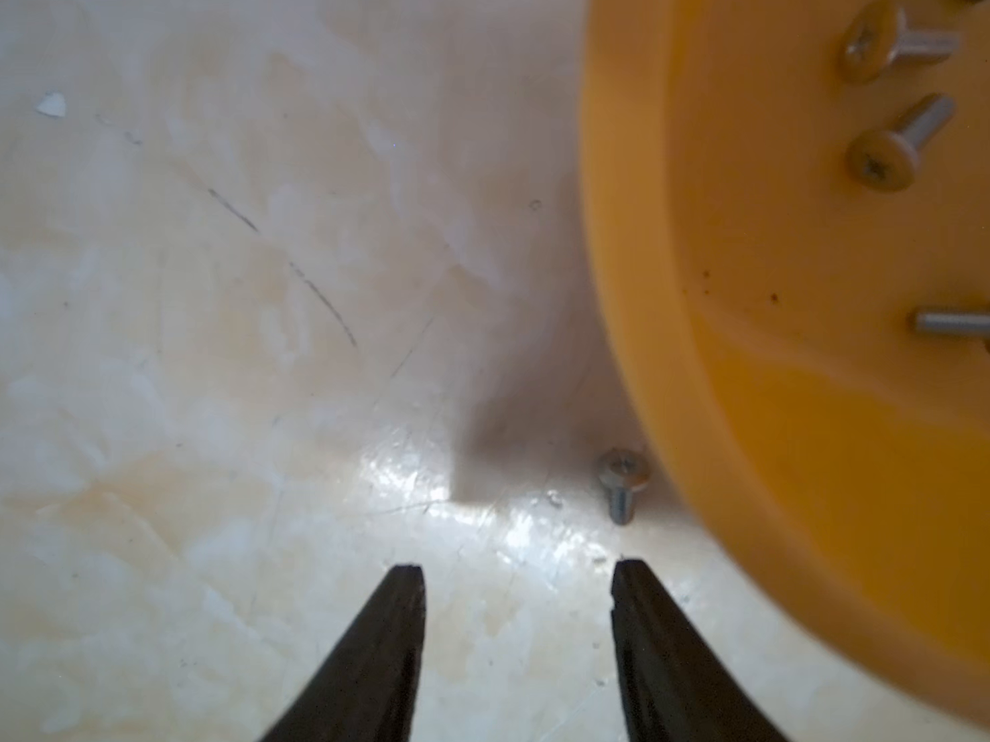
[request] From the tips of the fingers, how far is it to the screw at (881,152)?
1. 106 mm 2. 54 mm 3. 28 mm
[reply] 1
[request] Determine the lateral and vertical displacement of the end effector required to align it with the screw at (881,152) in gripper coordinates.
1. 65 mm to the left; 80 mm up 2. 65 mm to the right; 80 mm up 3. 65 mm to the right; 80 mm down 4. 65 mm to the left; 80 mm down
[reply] 2
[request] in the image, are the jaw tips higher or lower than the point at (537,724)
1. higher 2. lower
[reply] 1
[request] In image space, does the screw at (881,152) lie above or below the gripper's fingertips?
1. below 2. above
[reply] 2
